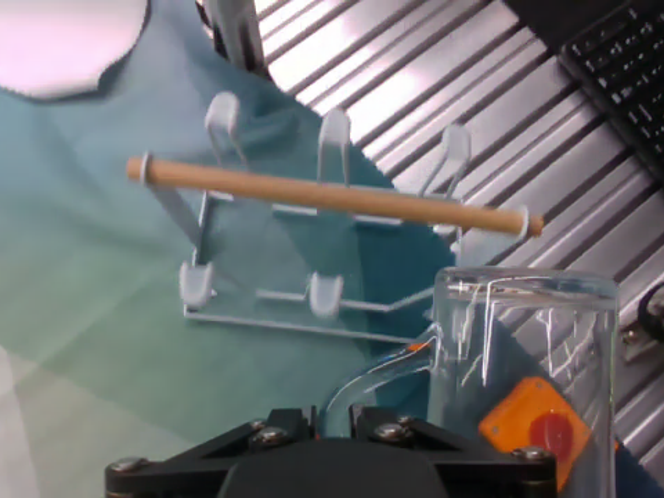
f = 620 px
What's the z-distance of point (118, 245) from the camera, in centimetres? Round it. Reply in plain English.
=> Close to 57 cm.
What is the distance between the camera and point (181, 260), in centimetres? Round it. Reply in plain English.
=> The camera is 57 cm from point (181, 260).
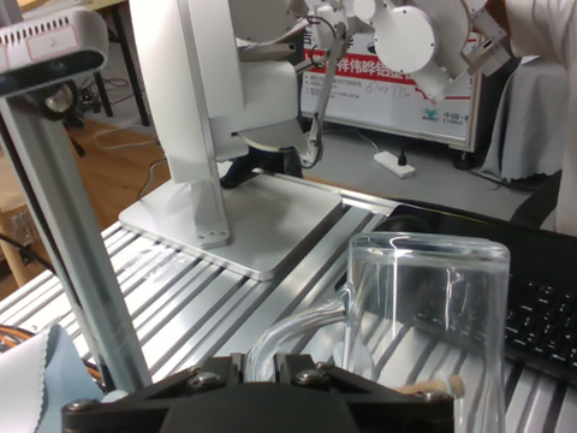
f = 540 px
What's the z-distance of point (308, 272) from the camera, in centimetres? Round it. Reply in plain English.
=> Close to 69 cm.
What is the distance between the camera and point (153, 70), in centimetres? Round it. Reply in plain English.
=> The camera is 61 cm from point (153, 70).
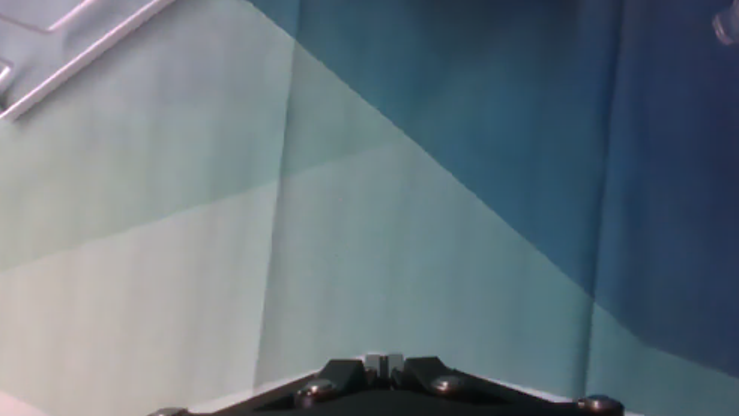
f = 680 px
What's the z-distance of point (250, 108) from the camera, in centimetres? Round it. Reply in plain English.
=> Close to 43 cm.
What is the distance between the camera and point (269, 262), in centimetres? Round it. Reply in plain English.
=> The camera is 43 cm from point (269, 262).
